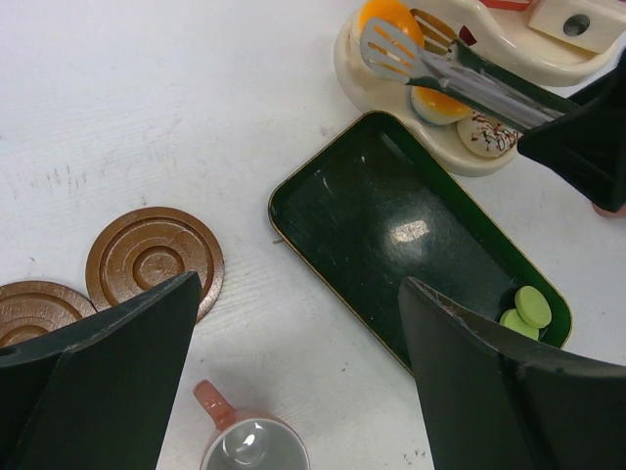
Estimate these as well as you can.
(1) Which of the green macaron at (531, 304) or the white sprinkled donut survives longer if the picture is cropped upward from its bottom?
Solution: The white sprinkled donut
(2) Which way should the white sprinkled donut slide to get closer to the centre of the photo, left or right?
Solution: Left
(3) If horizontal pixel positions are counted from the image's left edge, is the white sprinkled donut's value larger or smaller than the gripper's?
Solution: Larger
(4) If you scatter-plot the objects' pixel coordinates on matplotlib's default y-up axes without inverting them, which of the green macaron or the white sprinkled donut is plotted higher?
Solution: The green macaron
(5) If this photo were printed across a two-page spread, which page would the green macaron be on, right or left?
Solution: Right
